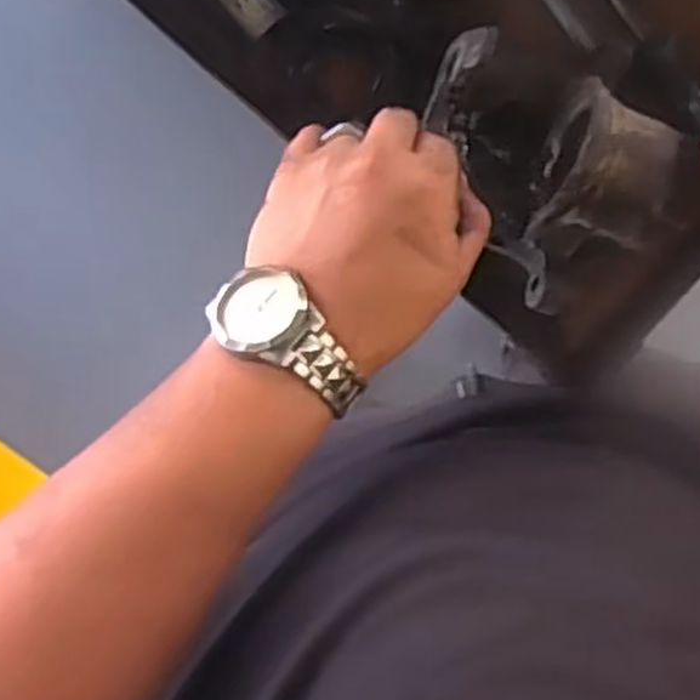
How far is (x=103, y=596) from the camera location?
1.083 feet

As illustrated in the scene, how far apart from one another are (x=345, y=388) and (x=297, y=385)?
22 millimetres

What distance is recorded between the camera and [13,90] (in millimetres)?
1370

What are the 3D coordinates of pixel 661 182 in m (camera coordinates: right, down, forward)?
(0.148, -0.080, 0.432)

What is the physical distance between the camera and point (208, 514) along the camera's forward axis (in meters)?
0.35

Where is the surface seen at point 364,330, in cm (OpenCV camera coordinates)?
(0.6, -0.9, 37.4)

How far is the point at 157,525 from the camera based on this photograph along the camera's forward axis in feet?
1.11

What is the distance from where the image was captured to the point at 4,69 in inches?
53.16

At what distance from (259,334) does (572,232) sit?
179 millimetres

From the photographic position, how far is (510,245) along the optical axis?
460mm

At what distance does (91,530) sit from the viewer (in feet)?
1.10

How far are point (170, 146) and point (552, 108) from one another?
3.695ft

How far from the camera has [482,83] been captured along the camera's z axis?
476 mm

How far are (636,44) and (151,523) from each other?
0.33 meters

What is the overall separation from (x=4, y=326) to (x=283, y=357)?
1.26 meters

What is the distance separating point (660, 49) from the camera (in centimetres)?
46.2

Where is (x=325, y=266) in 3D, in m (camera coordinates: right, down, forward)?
(-0.010, -0.035, 0.376)
